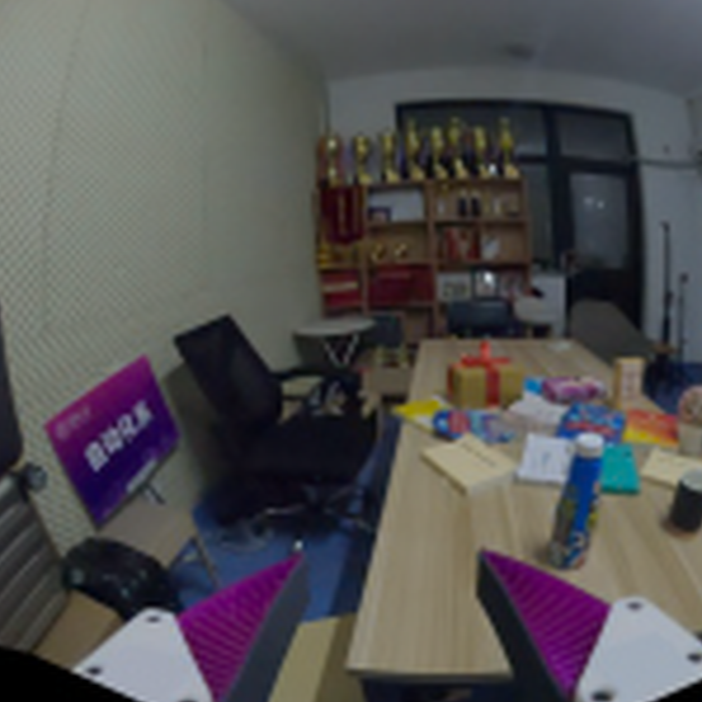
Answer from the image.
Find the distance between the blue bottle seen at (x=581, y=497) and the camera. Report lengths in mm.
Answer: 487 mm
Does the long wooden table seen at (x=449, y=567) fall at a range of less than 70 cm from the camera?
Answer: yep
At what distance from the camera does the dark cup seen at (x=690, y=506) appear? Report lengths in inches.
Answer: 18.8 in
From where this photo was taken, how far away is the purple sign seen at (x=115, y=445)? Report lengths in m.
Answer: 1.334 m
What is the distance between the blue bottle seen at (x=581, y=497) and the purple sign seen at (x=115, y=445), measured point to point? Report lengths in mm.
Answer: 1491 mm
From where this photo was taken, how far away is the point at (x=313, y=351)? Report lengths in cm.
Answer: 330.7 cm
